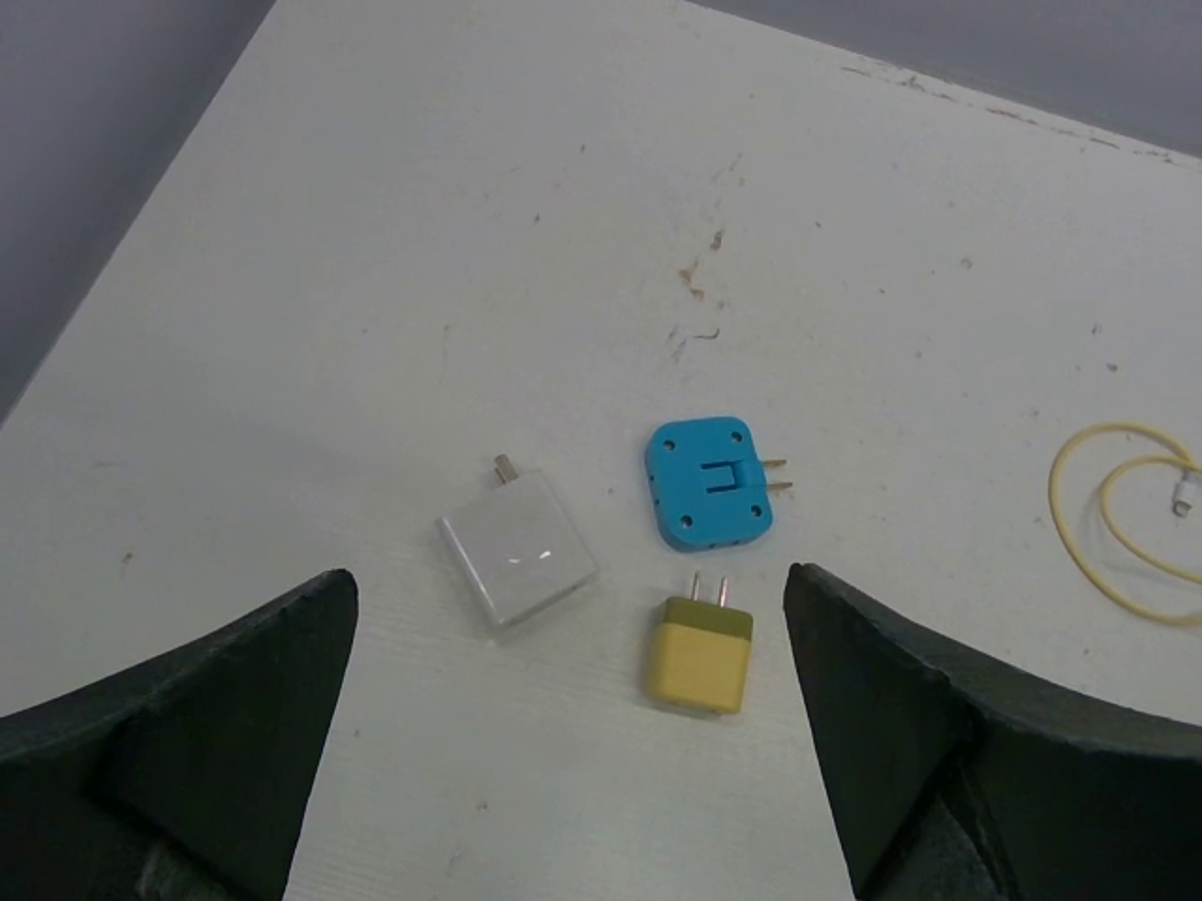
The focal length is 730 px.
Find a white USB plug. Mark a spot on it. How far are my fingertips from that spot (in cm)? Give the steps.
Where the fingertips would meet: at (572, 577), depth ≈ 14.8 cm
White USB plug: at (515, 543), depth ≈ 32.4 cm
Ahead = object depth - fingertip depth = 32.4 - 14.8 = 17.6 cm
Right of the fingertips ≈ -3.5 cm
Down from the fingertips ≈ 1.4 cm
Straight-line distance = √(ahead² + right² + down²) = √(17.6² + (-3.5)² + 1.4²) = 18.0 cm
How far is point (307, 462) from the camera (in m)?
0.350
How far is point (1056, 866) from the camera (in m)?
0.063
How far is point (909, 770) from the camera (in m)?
0.090
